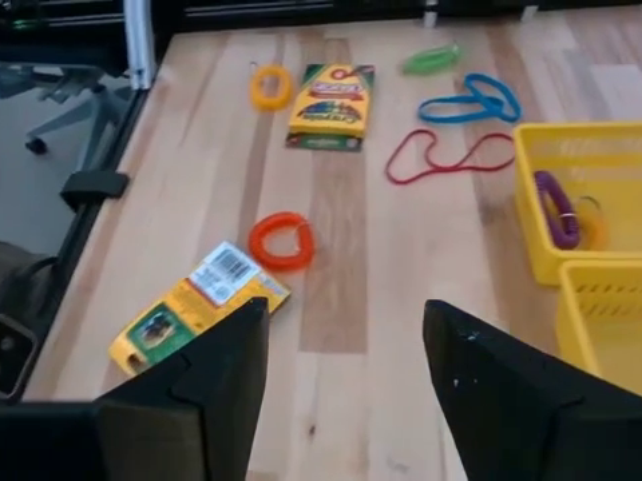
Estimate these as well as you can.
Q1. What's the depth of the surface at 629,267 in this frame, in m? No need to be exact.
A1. 0.24

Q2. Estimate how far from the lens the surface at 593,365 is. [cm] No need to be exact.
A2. 22

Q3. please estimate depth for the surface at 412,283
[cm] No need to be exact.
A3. 31

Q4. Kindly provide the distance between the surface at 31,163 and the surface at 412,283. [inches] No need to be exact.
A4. 72

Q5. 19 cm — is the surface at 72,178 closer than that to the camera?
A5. no

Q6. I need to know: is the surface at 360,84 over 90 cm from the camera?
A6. no

